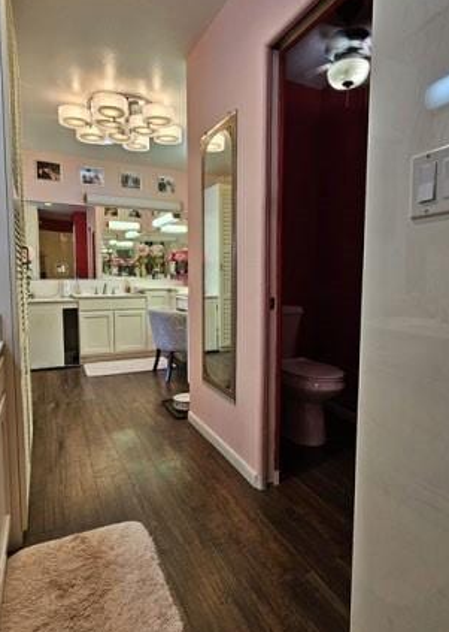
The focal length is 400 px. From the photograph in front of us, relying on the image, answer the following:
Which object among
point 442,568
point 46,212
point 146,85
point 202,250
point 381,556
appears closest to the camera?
point 442,568

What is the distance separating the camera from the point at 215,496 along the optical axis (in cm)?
203

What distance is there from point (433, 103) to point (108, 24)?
8.25ft

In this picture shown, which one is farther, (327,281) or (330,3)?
(327,281)

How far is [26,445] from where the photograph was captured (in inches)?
76.2

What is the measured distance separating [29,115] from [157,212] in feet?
6.85

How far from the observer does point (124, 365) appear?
4.95 metres

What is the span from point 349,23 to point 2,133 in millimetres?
2015

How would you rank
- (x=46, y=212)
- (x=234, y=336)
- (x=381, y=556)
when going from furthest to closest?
1. (x=46, y=212)
2. (x=234, y=336)
3. (x=381, y=556)

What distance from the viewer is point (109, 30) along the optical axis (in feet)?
8.53

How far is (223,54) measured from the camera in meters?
2.40

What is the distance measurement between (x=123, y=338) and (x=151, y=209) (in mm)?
1841

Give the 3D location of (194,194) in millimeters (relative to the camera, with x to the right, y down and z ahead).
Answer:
(-215, -863, 2913)

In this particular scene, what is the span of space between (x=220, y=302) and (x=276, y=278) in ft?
2.15

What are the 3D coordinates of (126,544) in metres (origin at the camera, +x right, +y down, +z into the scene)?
(-0.42, 0.97, 1.65)

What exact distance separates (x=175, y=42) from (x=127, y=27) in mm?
325

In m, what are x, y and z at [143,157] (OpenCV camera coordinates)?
(-1.03, -2.00, 5.18)

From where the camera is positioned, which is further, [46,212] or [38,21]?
[46,212]

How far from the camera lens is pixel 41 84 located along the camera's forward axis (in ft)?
10.8

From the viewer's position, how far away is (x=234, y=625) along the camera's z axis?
1250mm

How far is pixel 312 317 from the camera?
11.3ft

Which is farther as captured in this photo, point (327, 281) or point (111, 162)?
point (111, 162)

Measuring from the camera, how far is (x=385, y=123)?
88cm
